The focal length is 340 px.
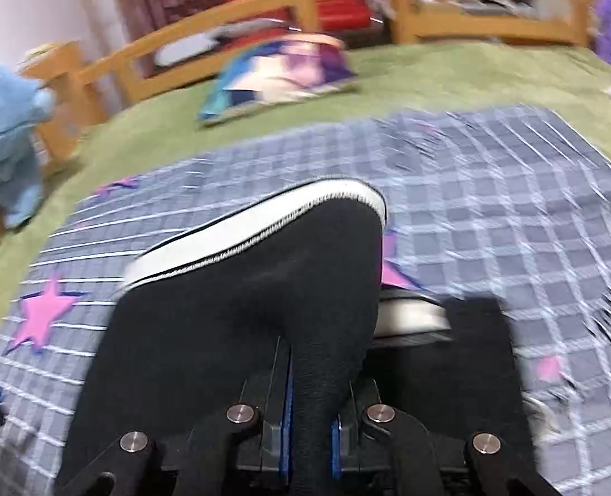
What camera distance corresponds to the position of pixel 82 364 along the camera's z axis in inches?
12.70

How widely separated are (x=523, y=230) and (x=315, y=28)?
866 millimetres

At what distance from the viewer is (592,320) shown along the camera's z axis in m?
0.22

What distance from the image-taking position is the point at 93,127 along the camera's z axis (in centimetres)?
107.1

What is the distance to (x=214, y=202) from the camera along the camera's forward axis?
1.532ft

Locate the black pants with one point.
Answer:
[247,325]

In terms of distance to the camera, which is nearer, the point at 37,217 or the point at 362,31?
the point at 37,217

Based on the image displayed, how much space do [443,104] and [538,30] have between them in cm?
69.4

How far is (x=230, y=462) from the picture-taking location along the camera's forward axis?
0.06 metres

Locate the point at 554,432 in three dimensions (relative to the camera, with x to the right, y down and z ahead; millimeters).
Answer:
(179, 131, 172)

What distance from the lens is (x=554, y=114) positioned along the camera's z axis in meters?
0.47

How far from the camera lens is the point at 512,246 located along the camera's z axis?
305 millimetres

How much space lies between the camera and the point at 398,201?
382 mm

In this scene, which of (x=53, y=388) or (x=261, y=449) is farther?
(x=53, y=388)

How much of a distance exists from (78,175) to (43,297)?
1.675 feet

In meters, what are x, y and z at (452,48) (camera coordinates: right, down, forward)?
(0.408, -0.566, 0.788)

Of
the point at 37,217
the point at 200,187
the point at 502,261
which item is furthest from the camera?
the point at 37,217

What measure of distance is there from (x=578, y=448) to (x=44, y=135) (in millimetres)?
1390
